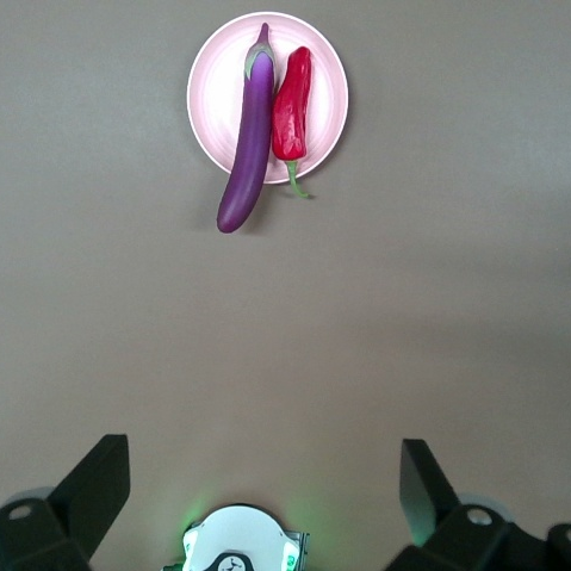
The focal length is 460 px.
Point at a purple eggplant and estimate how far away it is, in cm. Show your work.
Position in the image: (252, 154)
Opposite edges: (235, 229), (269, 43)
Span in the image = sqrt((269 - 235)^2 + (229 - 43)^2) = 189 px
Physical span: about 22.5 cm
Depth = focal length * physical span / span in the image = 460 * 22.5 / 189 = 54.8 cm
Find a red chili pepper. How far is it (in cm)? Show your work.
Position in the image: (289, 107)
Opposite edges: (290, 179), (292, 52)
Span in the image = sqrt((292 - 290)^2 + (179 - 52)^2) = 127 px
Physical span: about 14.6 cm
Depth = focal length * physical span / span in the image = 460 * 14.6 / 127 = 52.9 cm
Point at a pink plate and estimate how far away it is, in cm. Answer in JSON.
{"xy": [215, 84], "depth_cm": 57.4}
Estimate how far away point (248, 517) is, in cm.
72.7
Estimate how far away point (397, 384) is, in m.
0.67
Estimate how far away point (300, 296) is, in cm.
64.7
